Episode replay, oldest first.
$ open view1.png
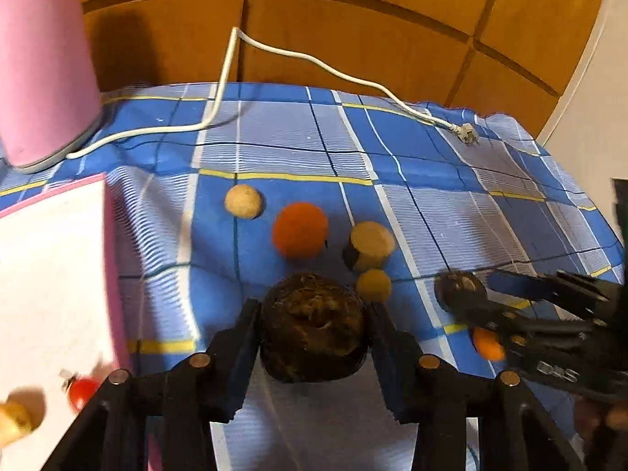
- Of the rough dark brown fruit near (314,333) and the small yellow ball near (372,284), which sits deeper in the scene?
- The small yellow ball.
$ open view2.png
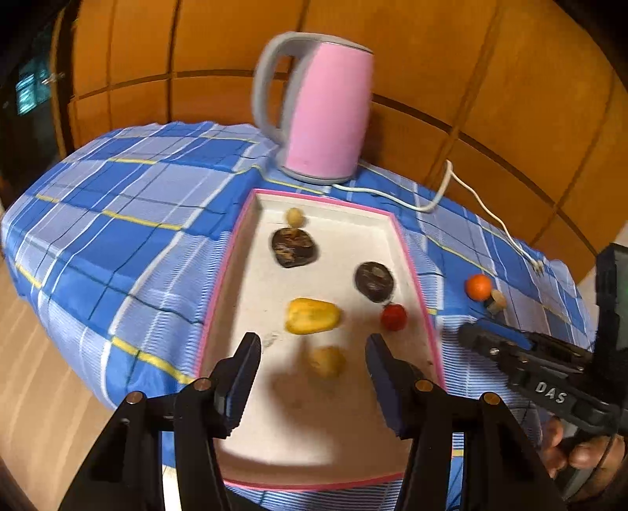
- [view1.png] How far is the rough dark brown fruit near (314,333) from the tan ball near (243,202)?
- About 4.9 in apart.
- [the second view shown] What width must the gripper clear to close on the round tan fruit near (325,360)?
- Roughly 1.1 in.
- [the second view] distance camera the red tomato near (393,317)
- I'd say 8.2 in.
